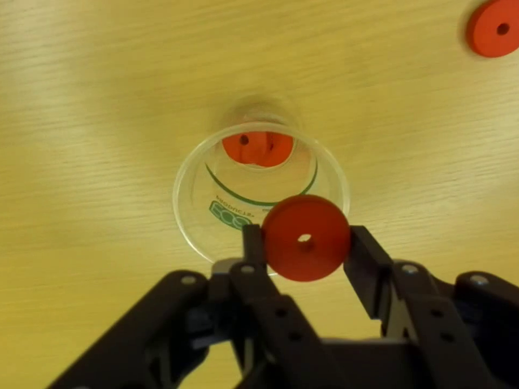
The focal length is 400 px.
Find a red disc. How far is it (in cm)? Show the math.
Pixel: (307, 216)
Opposite edges: (301, 194), (312, 280)
Size in the image = sqrt((312 - 301)**2 + (280 - 194)**2) = 87 px
Physical size ~ 3.7 cm
Distance from the camera = focal length * physical size / size in the image = 400 * 3.7 / 87 = 17.0 cm
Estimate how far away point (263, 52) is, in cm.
27.6
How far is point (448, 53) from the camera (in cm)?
26.9
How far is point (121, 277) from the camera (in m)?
0.387
